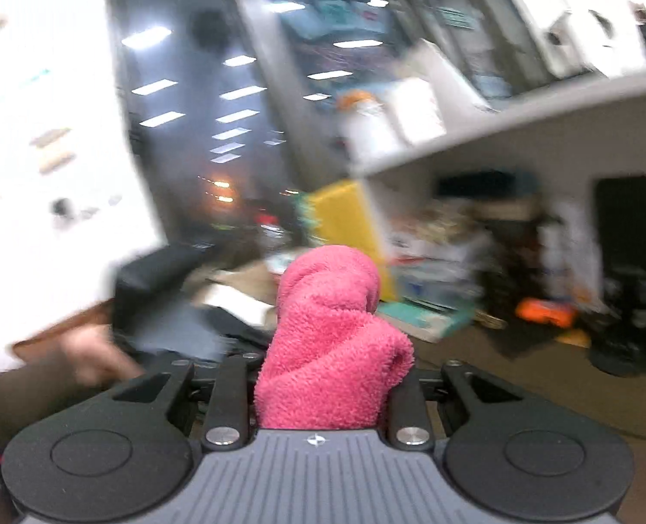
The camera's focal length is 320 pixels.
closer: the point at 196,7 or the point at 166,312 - the point at 166,312
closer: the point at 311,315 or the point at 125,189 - the point at 311,315
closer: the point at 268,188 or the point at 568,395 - the point at 568,395
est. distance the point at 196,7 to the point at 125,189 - 971 millimeters
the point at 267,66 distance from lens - 1088 millimeters
